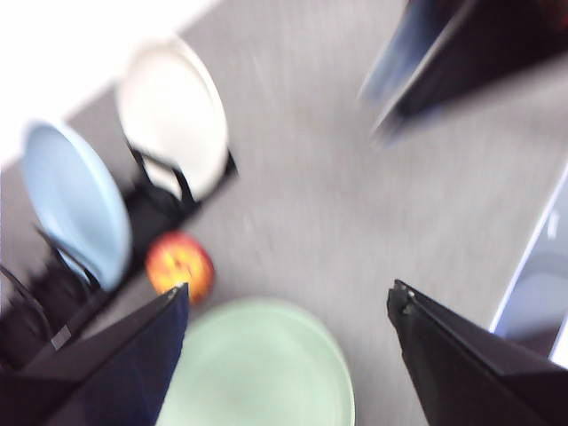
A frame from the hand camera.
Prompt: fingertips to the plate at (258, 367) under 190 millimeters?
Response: nope

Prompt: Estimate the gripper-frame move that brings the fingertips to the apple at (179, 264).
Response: left 119 millimeters, then down 131 millimeters, then forward 271 millimeters

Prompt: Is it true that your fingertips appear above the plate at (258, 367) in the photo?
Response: yep

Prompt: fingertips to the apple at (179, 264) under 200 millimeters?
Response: nope

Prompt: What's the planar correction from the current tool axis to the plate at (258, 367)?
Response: left 32 millimeters, then down 219 millimeters

